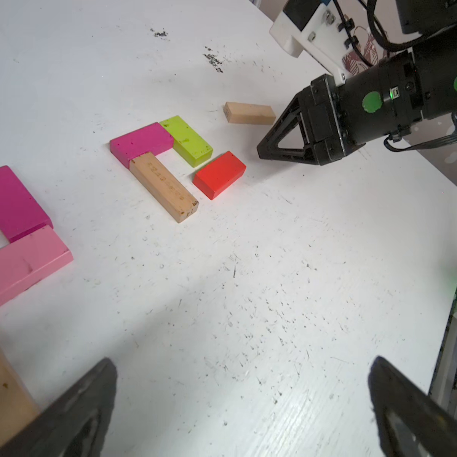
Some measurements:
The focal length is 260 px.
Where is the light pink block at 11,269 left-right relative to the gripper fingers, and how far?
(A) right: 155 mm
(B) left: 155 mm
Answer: B
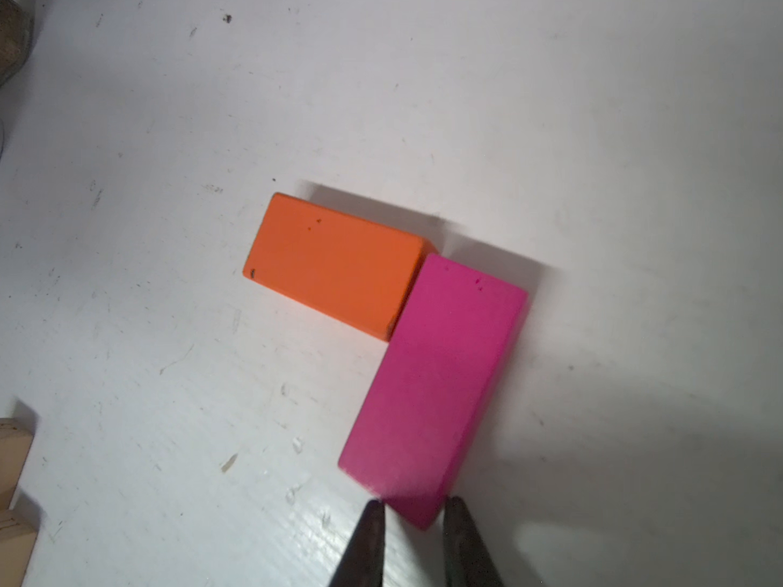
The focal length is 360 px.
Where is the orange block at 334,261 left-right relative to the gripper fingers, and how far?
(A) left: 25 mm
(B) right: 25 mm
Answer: A
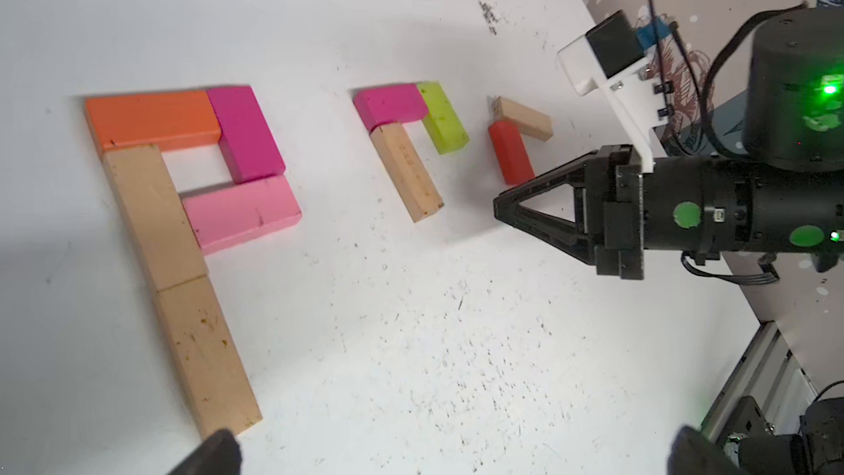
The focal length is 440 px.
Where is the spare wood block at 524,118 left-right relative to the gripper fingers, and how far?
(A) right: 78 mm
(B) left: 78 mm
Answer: A
